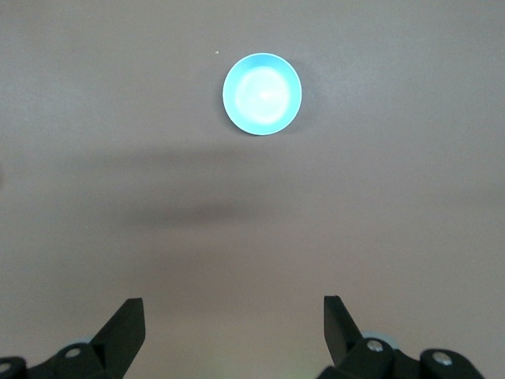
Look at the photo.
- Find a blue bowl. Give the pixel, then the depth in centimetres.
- 262,93, 49.3cm
